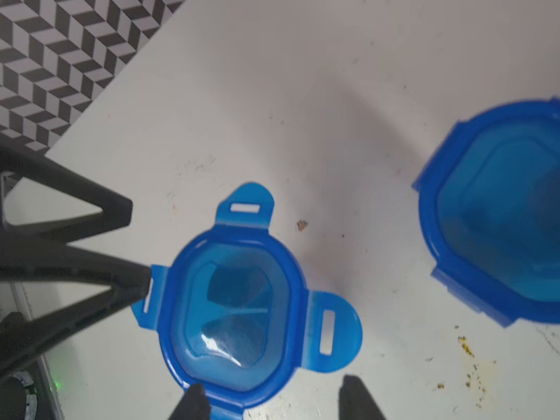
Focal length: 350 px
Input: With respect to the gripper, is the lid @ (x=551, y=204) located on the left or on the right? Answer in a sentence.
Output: For alignment with the lid @ (x=551, y=204), the direction of travel is right.
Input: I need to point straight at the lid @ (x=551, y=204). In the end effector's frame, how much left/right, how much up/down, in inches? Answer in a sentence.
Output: Move the gripper 4.6 inches to the right and 1.0 inches up.
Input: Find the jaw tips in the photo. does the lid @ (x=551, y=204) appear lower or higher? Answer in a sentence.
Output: In the photo, the lid @ (x=551, y=204) appears higher than the jaw tips.
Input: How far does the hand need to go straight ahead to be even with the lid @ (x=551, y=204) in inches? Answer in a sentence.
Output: Along the tool axis, the lid @ (x=551, y=204) sits beyond the tool tip by 2.4 inches.
